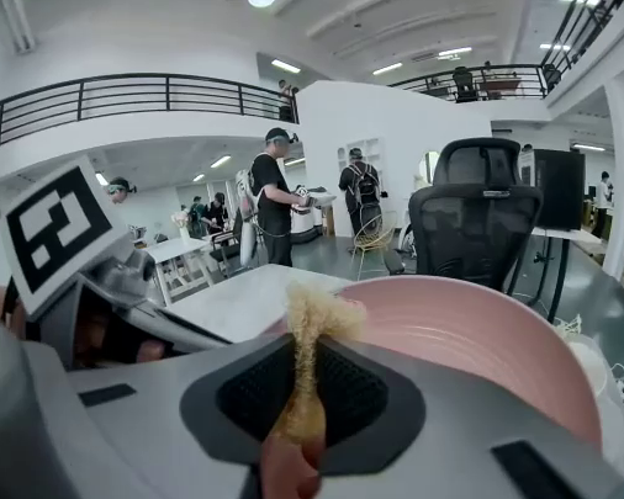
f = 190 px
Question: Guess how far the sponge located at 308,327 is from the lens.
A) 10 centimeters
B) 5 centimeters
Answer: A

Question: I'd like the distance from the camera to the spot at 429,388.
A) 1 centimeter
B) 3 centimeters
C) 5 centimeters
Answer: C

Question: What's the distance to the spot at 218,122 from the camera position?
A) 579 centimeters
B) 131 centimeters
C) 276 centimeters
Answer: C

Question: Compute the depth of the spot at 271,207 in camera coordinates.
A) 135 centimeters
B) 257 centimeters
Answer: A

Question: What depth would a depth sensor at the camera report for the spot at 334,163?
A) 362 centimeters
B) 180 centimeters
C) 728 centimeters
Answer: A

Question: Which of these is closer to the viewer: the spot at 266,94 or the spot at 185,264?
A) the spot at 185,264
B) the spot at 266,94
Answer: A

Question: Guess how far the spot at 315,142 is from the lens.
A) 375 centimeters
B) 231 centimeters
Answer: A

